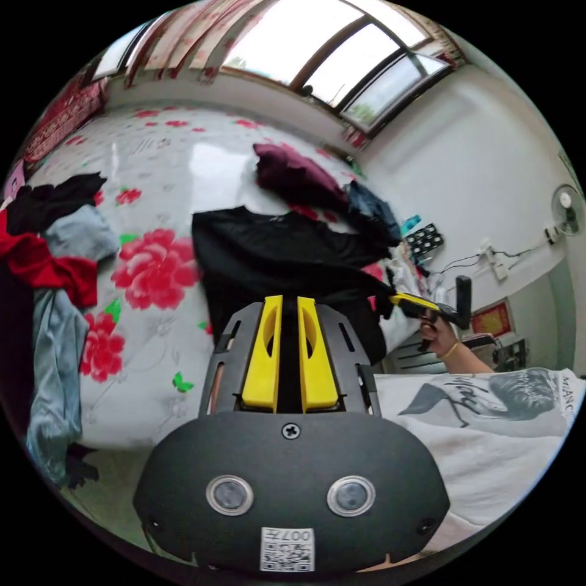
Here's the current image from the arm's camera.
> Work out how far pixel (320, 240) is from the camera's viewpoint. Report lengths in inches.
The depth is 24.0 inches.
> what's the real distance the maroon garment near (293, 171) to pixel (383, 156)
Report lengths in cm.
177.5 centimeters
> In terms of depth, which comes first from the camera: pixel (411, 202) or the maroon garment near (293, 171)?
Closer: the maroon garment near (293, 171)
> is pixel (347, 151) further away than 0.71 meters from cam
yes
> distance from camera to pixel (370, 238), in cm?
About 83.1 centimeters.
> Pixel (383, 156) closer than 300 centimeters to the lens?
yes
